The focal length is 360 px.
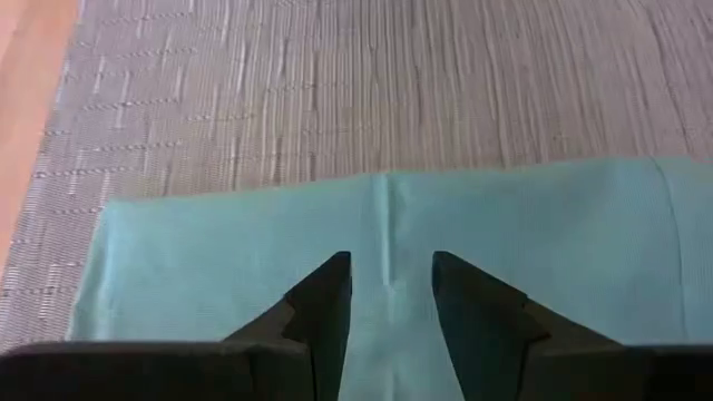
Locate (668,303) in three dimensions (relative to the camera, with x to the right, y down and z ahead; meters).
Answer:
(0.122, 0.039, 0.140)

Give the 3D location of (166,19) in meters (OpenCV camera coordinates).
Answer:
(-0.111, -0.106, 0.205)

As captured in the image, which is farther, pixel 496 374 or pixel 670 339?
pixel 670 339

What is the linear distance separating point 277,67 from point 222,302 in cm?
12.0

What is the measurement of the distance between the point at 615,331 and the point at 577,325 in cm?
10.0

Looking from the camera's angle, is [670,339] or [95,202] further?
[95,202]

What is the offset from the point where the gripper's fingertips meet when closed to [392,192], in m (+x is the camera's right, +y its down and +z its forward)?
(0.005, -0.025, 0.052)

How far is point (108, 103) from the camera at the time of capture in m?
0.19

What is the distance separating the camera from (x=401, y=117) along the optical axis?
0.17 meters

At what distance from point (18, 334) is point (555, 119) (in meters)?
0.26

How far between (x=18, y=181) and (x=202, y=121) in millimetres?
96

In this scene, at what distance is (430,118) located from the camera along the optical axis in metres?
0.17

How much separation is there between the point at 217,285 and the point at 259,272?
0.02 meters

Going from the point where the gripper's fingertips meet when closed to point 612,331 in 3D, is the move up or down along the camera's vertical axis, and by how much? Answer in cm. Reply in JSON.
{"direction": "down", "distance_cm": 3.0}

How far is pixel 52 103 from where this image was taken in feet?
0.63

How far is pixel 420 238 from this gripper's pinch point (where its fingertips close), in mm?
48

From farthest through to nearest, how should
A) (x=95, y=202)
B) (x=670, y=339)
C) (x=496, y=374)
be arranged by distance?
(x=95, y=202)
(x=670, y=339)
(x=496, y=374)

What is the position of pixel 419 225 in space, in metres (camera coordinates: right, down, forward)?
(0.026, 0.009, 0.156)

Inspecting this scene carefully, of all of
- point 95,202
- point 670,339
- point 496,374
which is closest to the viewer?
point 496,374

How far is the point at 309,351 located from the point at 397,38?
0.17m

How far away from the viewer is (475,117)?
0.563 ft

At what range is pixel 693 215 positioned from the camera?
151 millimetres

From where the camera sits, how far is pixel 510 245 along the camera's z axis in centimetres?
15.1

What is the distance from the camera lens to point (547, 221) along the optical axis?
0.15 metres

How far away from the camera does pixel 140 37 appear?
0.664ft

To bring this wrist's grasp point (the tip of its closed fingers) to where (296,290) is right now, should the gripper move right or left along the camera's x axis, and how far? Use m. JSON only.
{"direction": "left", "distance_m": 0.024}
